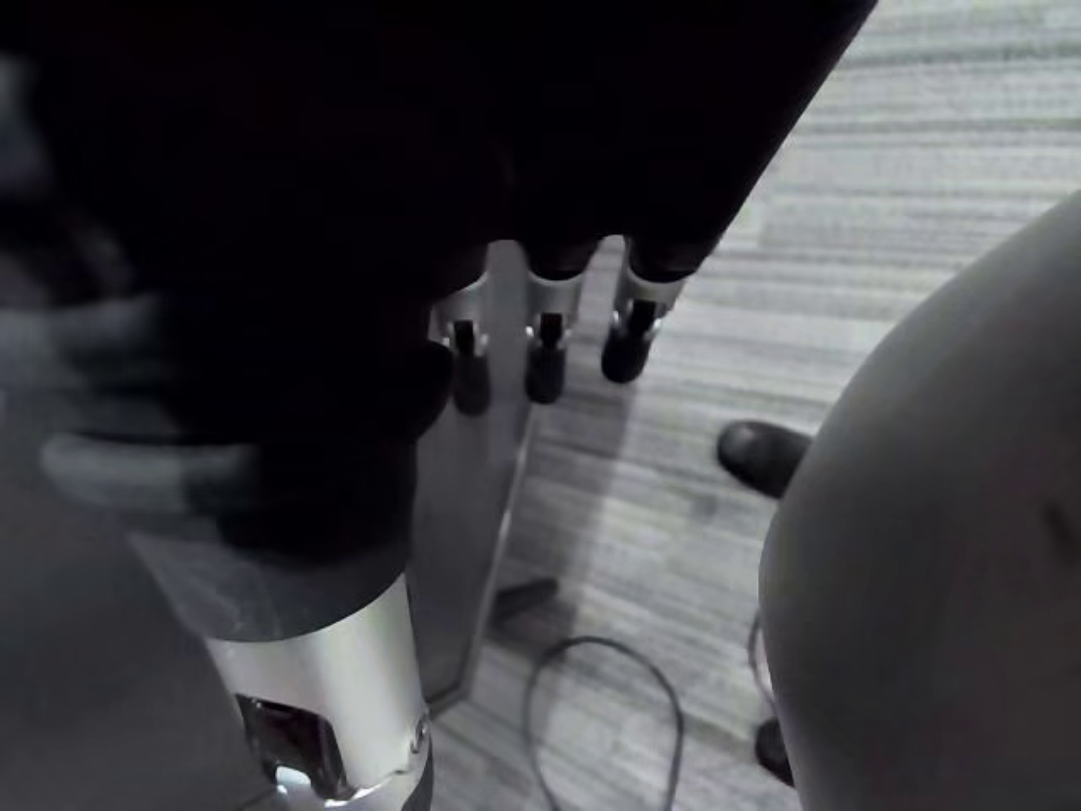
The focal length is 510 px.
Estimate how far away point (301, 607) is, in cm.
7.1
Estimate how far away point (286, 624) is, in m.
0.072
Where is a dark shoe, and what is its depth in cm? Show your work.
Pixel: (760, 455)
Edge pixels: (743, 484), (773, 424)
Span in pixels = √((773 - 743)² + (484 - 424)²) = 67 px
True span ≈ 7.2 cm
Depth = focal length · true span / span in pixels = 510 · 7.2 / 67 = 54.8 cm
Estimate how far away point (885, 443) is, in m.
0.126
